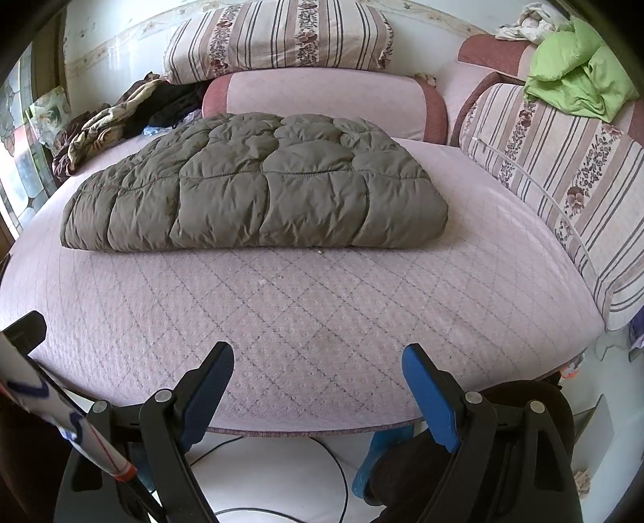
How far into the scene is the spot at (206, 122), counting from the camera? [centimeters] 33.3
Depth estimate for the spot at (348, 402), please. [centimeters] 17.9
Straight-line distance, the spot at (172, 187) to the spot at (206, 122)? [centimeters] 18.6
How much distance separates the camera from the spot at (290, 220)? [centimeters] 23.7
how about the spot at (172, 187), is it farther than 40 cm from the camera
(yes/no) no
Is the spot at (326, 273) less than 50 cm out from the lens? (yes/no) yes
